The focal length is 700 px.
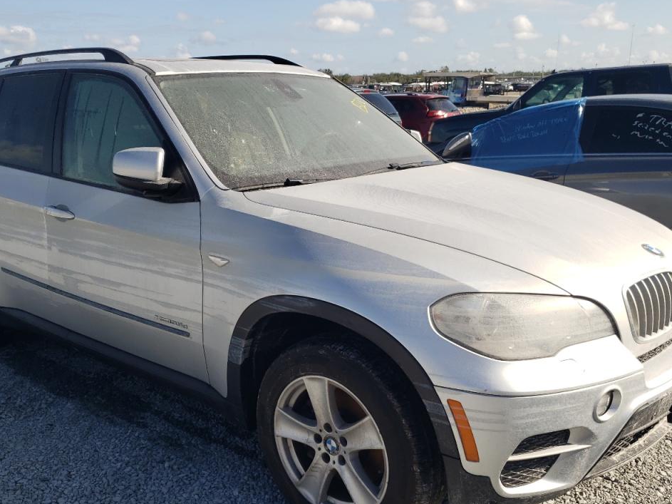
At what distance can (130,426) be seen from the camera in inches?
142

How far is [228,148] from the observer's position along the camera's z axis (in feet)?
10.4

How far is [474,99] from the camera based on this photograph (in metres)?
33.3

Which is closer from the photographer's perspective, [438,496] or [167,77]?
[438,496]

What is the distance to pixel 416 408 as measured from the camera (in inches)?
93.5

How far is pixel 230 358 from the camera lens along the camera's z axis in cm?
285

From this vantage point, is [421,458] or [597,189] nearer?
[421,458]

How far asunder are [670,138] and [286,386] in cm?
424

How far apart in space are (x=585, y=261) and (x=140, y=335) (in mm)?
1962

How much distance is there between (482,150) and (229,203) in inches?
166

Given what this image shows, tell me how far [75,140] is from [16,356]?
1751mm

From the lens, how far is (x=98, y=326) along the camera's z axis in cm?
346

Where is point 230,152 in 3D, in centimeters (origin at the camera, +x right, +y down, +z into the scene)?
(-47, -44, 315)

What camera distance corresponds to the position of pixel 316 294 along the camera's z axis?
2.52m

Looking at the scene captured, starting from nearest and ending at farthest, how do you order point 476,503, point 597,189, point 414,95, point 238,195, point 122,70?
point 476,503
point 238,195
point 122,70
point 597,189
point 414,95

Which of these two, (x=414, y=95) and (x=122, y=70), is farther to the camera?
(x=414, y=95)

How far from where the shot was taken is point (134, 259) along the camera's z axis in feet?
10.3

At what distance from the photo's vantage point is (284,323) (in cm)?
279

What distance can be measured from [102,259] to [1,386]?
1399 mm

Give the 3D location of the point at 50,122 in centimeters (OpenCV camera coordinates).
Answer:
(-154, -70, 376)

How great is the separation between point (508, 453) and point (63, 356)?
329 centimetres

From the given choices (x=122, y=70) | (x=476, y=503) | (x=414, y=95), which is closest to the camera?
(x=476, y=503)

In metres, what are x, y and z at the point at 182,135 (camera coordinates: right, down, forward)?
(-0.68, -0.52, 3.10)
